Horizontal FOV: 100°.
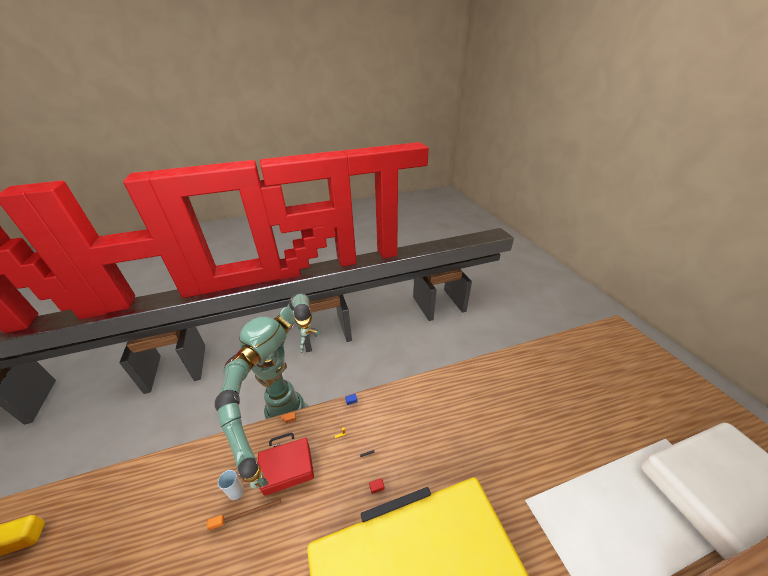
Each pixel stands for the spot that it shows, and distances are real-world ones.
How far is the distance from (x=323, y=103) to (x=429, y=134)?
76.97 inches

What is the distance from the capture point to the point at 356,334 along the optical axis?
3.34 m

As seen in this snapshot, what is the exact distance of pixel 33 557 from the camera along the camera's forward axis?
4.061ft

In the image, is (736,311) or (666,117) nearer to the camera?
(736,311)

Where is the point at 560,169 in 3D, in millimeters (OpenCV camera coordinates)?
(2183, -1466, 4018)

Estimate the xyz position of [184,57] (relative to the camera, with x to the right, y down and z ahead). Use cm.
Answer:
(-261.4, -302.0, 425.6)

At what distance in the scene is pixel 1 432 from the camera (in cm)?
255.6

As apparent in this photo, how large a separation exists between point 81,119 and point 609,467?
6487 millimetres

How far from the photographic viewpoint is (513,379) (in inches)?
72.48

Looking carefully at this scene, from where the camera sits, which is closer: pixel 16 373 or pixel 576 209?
pixel 16 373

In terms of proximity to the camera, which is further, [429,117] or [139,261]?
[429,117]

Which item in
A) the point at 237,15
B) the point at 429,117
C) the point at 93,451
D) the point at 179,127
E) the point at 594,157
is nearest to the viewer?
the point at 93,451

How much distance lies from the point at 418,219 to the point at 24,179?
5.59m

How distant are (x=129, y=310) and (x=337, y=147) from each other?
4.12m

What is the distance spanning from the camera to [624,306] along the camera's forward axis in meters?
3.59

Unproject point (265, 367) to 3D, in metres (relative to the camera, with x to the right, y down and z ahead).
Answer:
(-0.584, 0.392, 1.602)

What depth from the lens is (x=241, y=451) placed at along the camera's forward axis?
3.722 ft

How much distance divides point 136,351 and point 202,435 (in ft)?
2.97

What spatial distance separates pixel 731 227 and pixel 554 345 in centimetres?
197.6

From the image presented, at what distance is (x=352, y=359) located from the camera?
307.7cm

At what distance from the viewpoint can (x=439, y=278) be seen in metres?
3.32

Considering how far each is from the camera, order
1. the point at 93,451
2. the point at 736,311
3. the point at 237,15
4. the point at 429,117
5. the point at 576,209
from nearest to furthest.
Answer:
the point at 93,451 < the point at 736,311 < the point at 576,209 < the point at 237,15 < the point at 429,117

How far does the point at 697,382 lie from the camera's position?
180.4 centimetres
